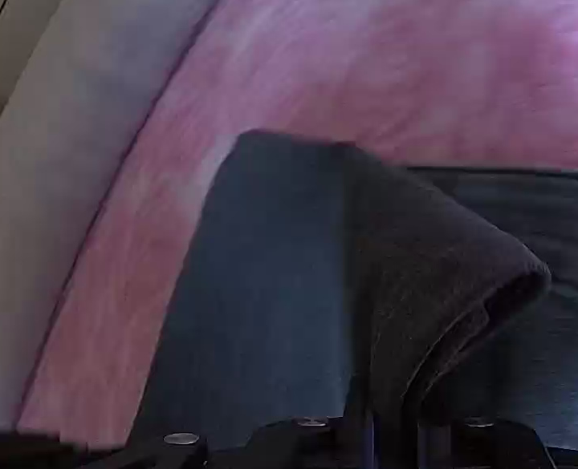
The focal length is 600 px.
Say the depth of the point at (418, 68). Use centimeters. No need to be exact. 27
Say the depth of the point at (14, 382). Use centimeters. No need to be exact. 70
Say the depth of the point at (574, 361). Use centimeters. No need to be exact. 15
